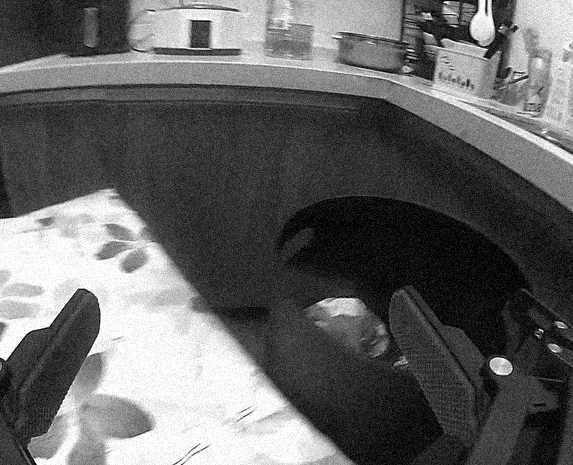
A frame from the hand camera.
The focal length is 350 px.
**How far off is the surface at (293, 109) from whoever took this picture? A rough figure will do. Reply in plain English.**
The depth is 76 cm.

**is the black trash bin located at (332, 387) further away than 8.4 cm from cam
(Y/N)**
Y

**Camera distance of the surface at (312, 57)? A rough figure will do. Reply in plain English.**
Roughly 108 cm.

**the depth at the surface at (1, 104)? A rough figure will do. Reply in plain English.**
The depth is 59 cm.

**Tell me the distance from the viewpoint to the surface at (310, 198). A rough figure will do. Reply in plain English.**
Around 89 cm.

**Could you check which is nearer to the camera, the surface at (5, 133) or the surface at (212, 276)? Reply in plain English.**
The surface at (5, 133) is nearer.

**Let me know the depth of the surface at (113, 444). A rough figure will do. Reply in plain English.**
Looks like 17 cm.

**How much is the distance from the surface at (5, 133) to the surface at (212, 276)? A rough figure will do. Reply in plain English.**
My estimate is 68 cm.

